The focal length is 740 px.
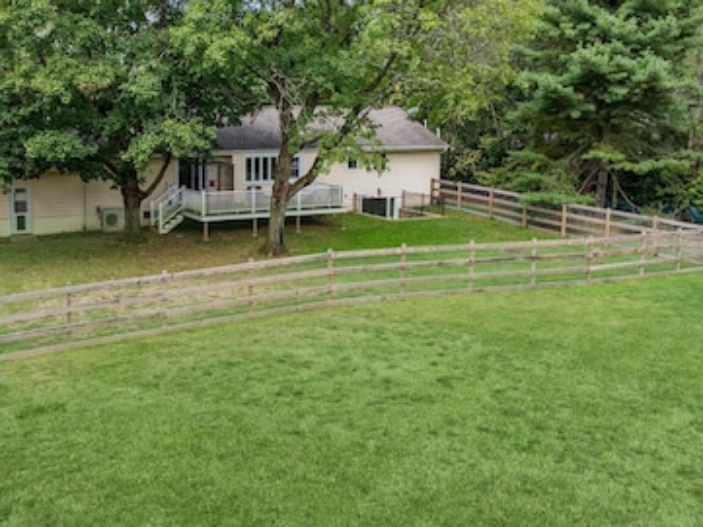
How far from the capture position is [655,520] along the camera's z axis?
757cm

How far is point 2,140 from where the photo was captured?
56.7ft

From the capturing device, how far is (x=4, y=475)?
7755 mm

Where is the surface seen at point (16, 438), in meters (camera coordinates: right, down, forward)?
(-4.03, 2.11, 8.60)

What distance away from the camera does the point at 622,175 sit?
2671 centimetres

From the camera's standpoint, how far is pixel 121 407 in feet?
31.3

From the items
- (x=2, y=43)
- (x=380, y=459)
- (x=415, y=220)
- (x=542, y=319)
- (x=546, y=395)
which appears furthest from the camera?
(x=415, y=220)

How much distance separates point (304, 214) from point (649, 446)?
53.8ft

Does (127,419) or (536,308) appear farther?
(536,308)

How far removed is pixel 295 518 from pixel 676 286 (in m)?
13.0

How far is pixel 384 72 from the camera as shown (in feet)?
62.8

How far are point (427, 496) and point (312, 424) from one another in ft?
6.64

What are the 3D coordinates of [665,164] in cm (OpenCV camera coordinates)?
(975, -315, 2414)

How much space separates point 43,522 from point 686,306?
1314cm

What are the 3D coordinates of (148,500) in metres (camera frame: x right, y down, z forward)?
(-2.05, 2.39, 7.37)

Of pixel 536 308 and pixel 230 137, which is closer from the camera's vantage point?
pixel 536 308

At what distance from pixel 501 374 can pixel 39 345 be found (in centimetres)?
738

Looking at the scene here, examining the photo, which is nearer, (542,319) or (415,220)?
(542,319)

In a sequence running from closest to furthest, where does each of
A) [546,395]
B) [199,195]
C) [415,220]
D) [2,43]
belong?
[546,395] → [2,43] → [199,195] → [415,220]

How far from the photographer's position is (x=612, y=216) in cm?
2435

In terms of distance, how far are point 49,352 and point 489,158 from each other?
904 inches

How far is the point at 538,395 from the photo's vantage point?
34.6ft

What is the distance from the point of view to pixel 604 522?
294 inches
